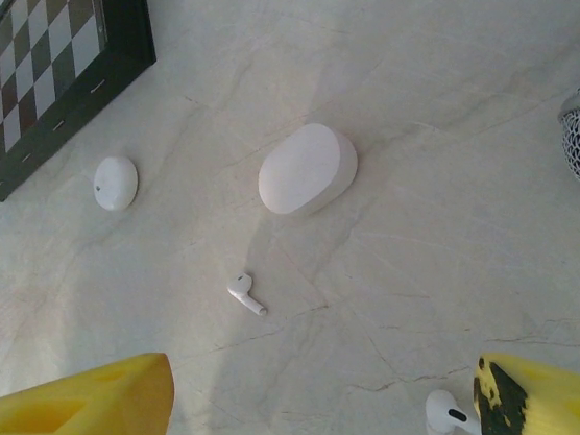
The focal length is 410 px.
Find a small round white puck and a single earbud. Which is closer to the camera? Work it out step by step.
Small round white puck: at (116, 183), depth: about 34.6 cm
Single earbud: at (243, 291), depth: about 26.6 cm
Depths: 26.6 < 34.6
Closer: single earbud
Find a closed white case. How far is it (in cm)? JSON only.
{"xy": [307, 168], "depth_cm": 22.0}
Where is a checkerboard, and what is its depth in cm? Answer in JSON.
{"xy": [61, 63], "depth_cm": 37.1}
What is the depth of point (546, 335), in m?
0.17
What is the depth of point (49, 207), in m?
0.46
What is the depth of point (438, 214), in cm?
20.4
